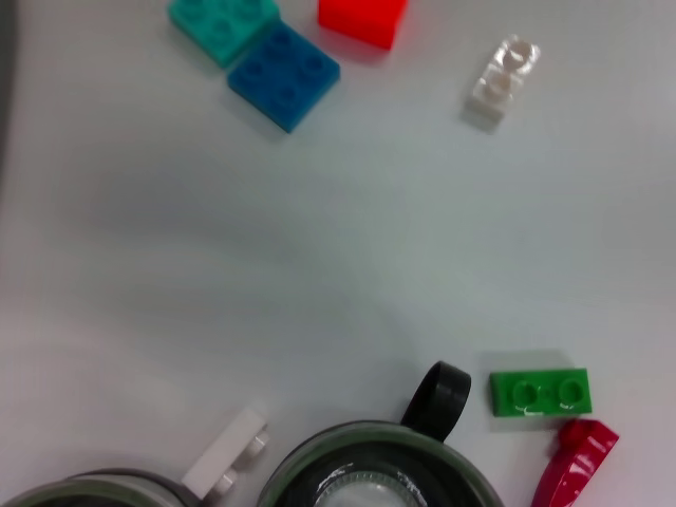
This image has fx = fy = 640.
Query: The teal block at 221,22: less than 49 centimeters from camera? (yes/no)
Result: Yes
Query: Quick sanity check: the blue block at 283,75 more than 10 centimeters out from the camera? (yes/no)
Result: Yes
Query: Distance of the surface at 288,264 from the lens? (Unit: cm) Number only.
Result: 24.0
